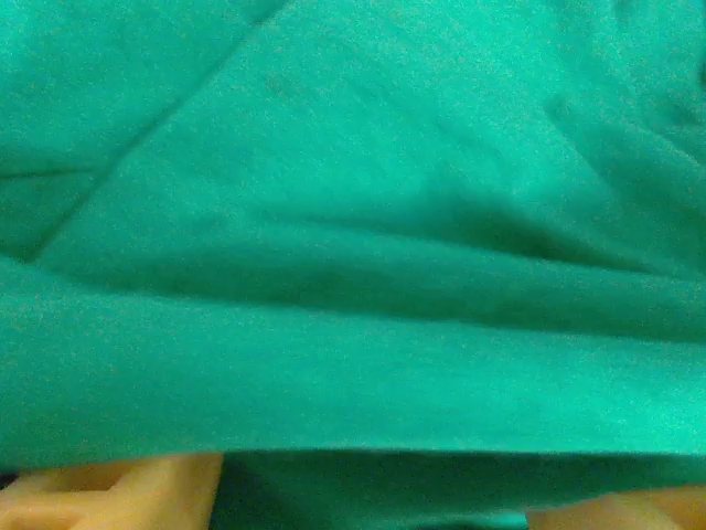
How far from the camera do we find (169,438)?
0.067 meters

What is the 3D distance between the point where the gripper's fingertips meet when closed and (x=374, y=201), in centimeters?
6.4

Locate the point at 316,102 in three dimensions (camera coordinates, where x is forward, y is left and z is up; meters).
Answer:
(0.134, 0.013, 0.051)

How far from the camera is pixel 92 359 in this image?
7.1 cm

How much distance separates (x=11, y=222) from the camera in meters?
0.119

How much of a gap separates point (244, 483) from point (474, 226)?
3.68 inches

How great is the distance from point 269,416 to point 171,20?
13.5 cm

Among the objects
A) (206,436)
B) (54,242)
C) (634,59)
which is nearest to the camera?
(206,436)

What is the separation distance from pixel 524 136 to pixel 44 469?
0.153 meters

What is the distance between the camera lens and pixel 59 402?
0.218ft

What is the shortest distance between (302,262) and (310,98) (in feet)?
0.185

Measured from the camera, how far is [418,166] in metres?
0.133

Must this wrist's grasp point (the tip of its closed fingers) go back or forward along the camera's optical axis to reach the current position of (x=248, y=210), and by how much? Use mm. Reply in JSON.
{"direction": "forward", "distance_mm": 26}

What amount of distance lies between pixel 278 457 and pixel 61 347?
0.045 m

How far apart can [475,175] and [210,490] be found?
110 millimetres

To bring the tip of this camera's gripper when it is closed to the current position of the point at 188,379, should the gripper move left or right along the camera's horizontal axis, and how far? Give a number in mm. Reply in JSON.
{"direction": "left", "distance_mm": 30}

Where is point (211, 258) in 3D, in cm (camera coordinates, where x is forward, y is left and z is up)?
(11.1, 3.8, 0.2)

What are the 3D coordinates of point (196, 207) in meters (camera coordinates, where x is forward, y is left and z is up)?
(0.118, 0.044, 0.016)

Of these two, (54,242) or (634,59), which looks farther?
(634,59)

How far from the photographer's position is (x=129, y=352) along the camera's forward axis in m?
0.072

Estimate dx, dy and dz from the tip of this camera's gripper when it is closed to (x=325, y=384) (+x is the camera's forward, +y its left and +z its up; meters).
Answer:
(-0.021, 0.007, 0.014)

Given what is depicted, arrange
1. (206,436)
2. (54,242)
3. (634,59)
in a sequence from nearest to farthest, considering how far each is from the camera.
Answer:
(206,436), (54,242), (634,59)

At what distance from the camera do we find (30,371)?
68mm

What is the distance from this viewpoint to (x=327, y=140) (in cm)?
13.0

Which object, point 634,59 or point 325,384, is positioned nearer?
point 325,384

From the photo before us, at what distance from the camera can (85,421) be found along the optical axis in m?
0.066

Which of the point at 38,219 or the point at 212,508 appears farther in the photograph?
the point at 38,219
